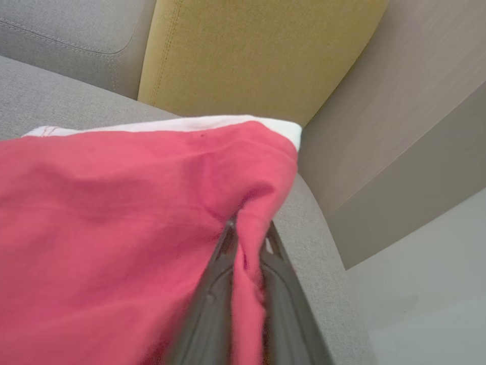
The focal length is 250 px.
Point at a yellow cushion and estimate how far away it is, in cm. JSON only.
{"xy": [253, 57], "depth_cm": 36.7}
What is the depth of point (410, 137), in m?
0.332
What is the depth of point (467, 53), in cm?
28.4
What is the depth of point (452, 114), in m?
0.296
